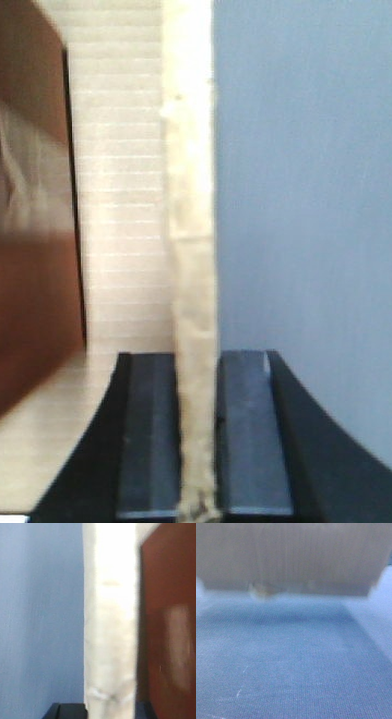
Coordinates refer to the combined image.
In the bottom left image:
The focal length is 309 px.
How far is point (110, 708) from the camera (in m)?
0.085
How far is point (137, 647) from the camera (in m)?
0.252
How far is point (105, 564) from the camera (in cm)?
8.4
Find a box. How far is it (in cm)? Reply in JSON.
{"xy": [109, 623], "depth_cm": 8.4}
